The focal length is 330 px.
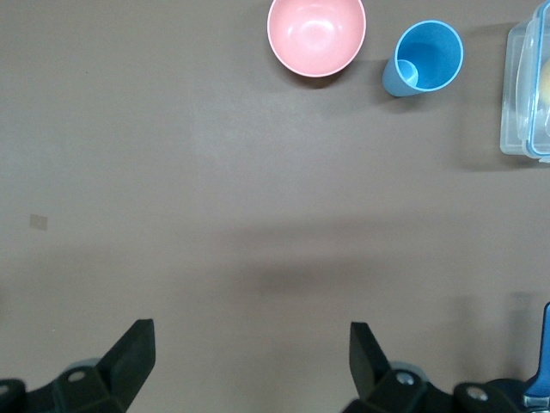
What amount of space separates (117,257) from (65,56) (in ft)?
1.086

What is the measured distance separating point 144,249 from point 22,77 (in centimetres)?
33.3

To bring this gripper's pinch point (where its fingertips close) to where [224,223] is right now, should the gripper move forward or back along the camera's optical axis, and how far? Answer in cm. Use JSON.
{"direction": "forward", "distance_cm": 37.9}

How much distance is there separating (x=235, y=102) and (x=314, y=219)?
22.2cm

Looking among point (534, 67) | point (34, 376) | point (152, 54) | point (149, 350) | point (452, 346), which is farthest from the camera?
point (34, 376)

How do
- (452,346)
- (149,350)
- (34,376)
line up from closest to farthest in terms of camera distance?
(149,350), (452,346), (34,376)

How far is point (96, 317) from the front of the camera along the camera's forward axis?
0.576m

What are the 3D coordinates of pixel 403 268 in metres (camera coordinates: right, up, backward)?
(0.207, -0.100, -0.543)

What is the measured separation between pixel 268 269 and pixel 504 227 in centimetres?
38.4

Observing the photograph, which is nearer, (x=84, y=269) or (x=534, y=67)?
(x=534, y=67)

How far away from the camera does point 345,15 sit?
468mm

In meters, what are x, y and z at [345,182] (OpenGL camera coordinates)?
(0.109, 0.040, -0.527)

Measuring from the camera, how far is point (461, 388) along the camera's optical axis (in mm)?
99

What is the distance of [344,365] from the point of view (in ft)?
1.873

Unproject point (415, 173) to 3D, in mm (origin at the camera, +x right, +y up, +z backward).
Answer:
(217, 54, -521)

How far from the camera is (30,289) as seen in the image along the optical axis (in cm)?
57.3

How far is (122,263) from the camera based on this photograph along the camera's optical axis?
22.05 inches

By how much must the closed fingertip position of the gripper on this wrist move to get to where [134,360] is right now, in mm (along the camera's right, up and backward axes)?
(-45, 1, 36)

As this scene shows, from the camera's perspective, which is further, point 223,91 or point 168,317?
point 168,317

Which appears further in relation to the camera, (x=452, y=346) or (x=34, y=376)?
(x=34, y=376)

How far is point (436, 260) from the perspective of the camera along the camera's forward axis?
0.539m

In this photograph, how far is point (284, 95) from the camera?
0.514 metres

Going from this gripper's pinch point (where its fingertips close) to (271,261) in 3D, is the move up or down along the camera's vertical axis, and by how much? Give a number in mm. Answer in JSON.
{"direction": "down", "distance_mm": 29}

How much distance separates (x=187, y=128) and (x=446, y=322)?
1.742 feet

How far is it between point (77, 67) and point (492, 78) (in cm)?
64.2

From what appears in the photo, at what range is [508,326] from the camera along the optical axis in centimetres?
55.0

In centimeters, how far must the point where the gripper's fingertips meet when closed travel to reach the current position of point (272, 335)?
43.3
